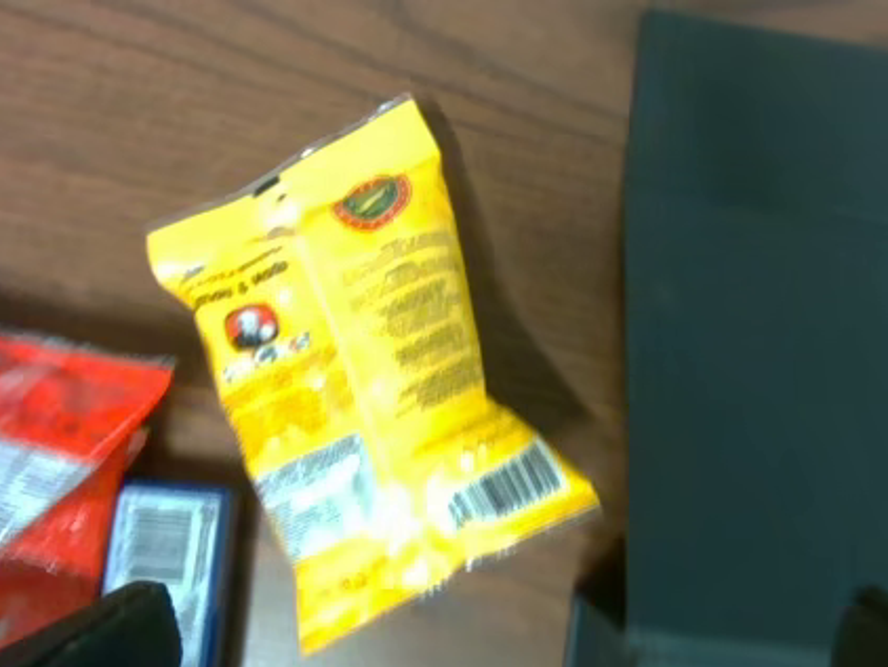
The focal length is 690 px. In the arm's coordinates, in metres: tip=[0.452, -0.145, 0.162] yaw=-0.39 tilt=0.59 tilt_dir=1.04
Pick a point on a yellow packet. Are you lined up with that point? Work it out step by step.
Yellow packet: pixel (407, 476)
Spot straight below the gripper: (458, 534)
Offset right in the picture ≈ -0.017 m
Offset up in the picture ≈ 0.019 m
Picture right, in the arm's axes = (cos(yaw), sin(yaw)) = (cos(-0.39), sin(-0.39)) = (0.925, -0.380)
Picture up, in the arm's axes = (-sin(yaw), cos(yaw)) = (0.380, 0.925)
Move = offset right × picture right + offset up × picture up = -0.017 × (0.925, -0.380) + 0.019 × (0.380, 0.925) = (-0.009, 0.024) m
Goal = tip + move = (0.452, -0.145) + (-0.009, 0.024) = (0.443, -0.121) m
Distance to move = √((-0.009)² + 0.024²) = 0.026 m
Lined up (within 0.02 m)? 0.026 ≥ 0.02, so no
